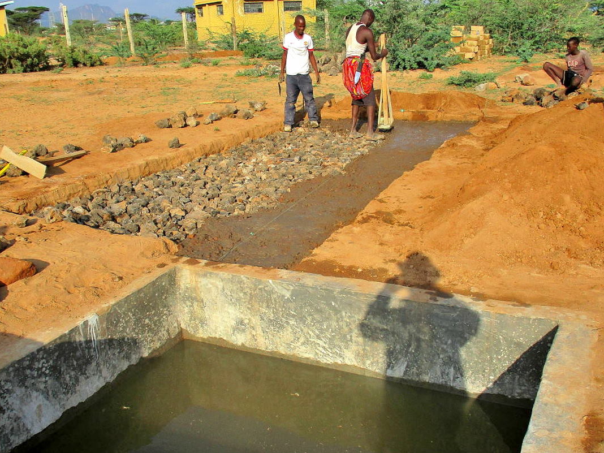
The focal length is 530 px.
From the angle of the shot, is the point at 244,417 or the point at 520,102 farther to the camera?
the point at 520,102

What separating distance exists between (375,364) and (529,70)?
12728 mm

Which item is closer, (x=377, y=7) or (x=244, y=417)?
(x=244, y=417)

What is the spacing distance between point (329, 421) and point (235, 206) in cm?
277

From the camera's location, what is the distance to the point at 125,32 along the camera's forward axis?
2957cm

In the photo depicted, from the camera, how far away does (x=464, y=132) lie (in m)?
9.08

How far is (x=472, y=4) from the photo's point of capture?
21425 millimetres

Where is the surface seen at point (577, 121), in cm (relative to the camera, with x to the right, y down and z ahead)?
(363, -138, 689)

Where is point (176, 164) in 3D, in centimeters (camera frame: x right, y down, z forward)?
(-170, -84, 717)

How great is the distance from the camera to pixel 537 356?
3.29 metres

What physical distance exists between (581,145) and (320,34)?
1766 centimetres

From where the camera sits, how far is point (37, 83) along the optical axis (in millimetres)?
14431

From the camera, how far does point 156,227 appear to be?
514 centimetres

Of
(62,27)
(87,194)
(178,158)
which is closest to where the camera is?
(87,194)

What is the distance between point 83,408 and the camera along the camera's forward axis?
3.68m

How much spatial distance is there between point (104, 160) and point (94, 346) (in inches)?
148

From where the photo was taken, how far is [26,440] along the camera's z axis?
10.9 ft

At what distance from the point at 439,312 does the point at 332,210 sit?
248 centimetres

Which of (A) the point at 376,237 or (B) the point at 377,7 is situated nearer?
(A) the point at 376,237

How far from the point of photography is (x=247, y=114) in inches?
366

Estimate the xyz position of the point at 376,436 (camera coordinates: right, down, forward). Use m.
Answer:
(0.50, 1.42, 3.56)

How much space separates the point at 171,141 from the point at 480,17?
55.4 feet

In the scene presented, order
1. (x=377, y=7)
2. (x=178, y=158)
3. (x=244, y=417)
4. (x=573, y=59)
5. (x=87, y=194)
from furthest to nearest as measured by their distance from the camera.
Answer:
(x=377, y=7)
(x=573, y=59)
(x=178, y=158)
(x=87, y=194)
(x=244, y=417)
